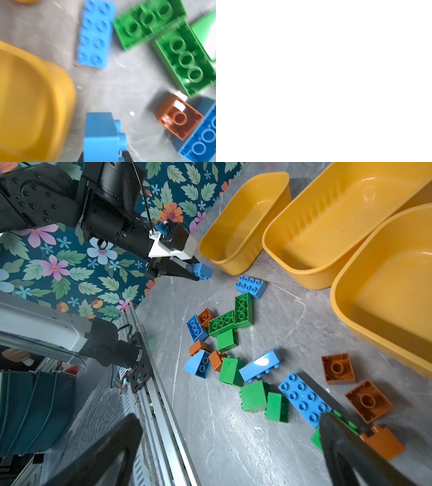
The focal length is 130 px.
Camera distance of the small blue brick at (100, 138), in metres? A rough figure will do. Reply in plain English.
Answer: Close to 0.06 m.
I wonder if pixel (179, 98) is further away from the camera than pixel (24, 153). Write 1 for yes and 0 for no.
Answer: 0
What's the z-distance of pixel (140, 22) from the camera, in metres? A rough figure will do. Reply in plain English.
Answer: It's about 0.13 m away.
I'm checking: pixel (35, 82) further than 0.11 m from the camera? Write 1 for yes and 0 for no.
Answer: 1
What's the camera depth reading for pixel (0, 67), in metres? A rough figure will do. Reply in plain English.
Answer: The camera is 0.17 m from pixel (0, 67).
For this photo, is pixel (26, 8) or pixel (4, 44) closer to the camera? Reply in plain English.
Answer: pixel (4, 44)
